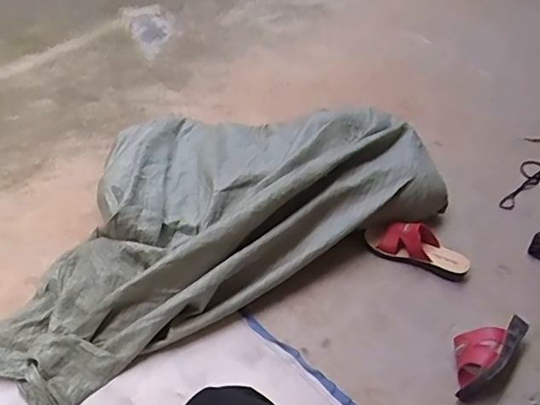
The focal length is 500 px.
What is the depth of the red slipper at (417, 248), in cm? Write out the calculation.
Edge pixels: (364, 231), (470, 267)
Real span across the line of sight ≈ 26.0 cm
Span in pixels = √((470 − 364)² + (267 − 231)²) = 112 px
Distance = focal length × real span ÷ span in pixels = 500 × 26.0 ÷ 112 = 116.1 cm
